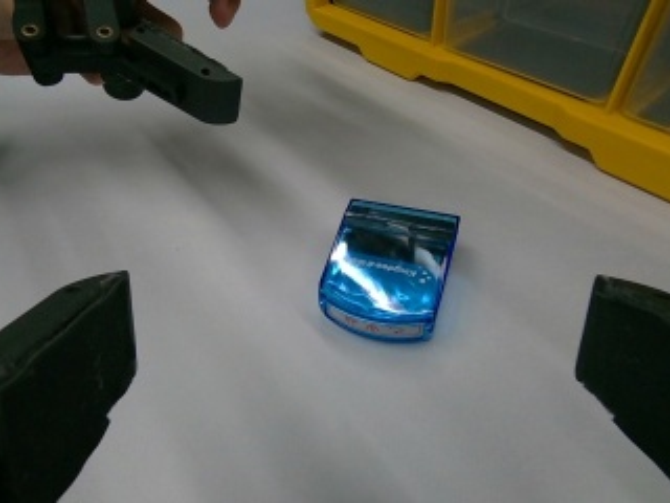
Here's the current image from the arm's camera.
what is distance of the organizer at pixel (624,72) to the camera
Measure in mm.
~215 millimeters
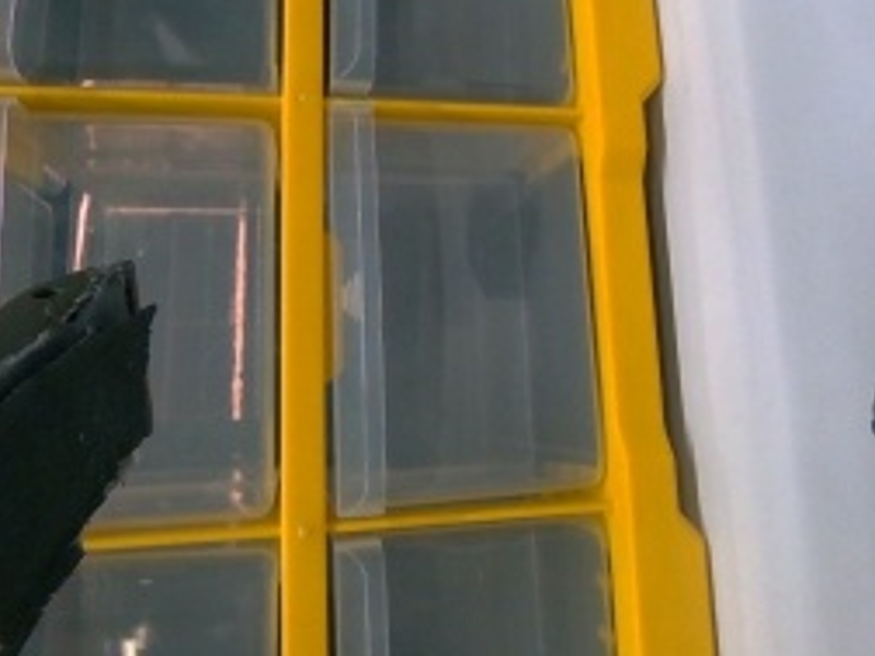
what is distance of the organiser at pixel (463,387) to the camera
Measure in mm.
~220 millimeters
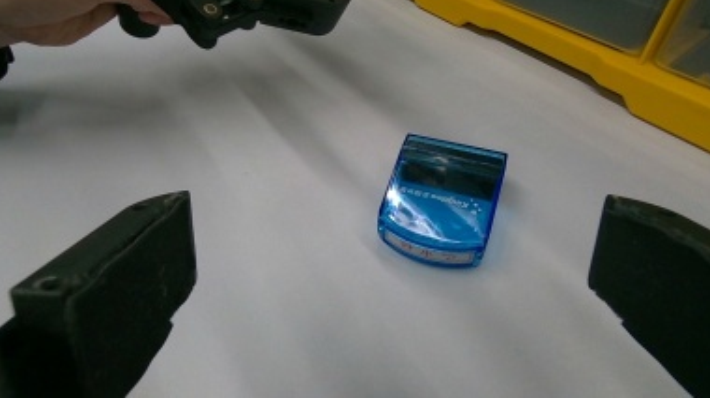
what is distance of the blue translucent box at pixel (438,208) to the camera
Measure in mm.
~175 millimeters
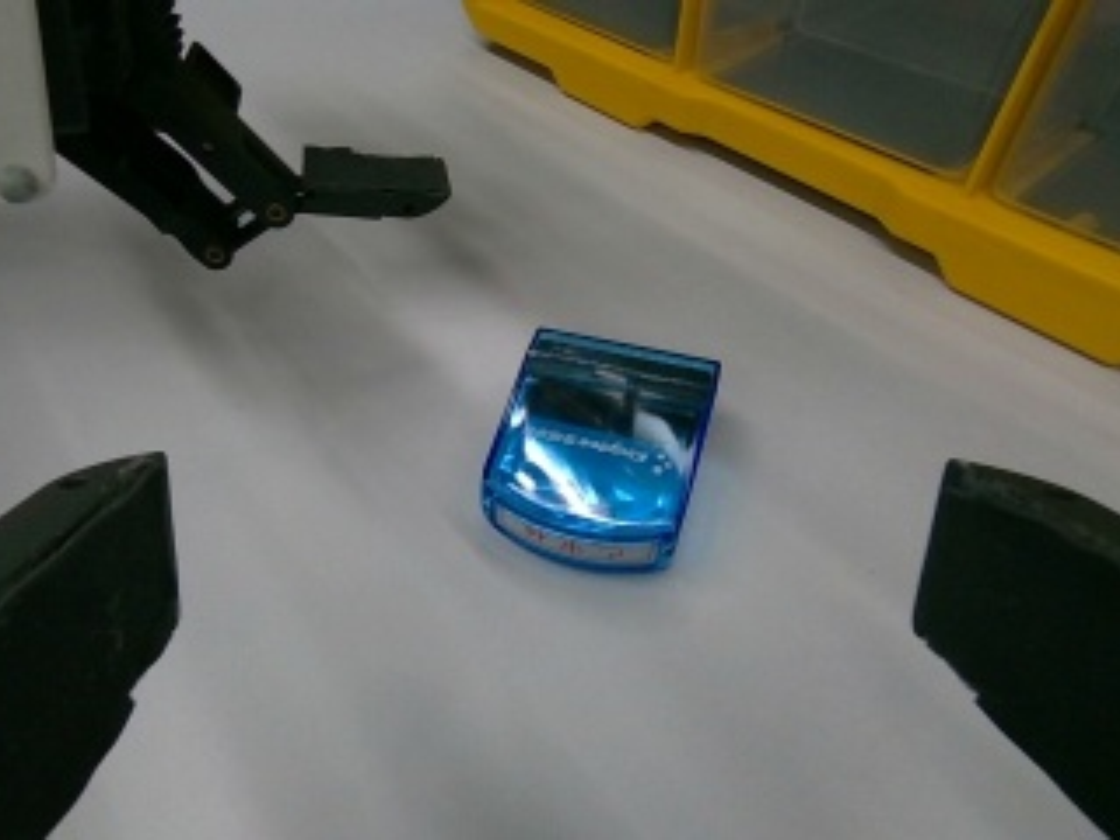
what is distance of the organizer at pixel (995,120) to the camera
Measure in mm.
~218 millimeters
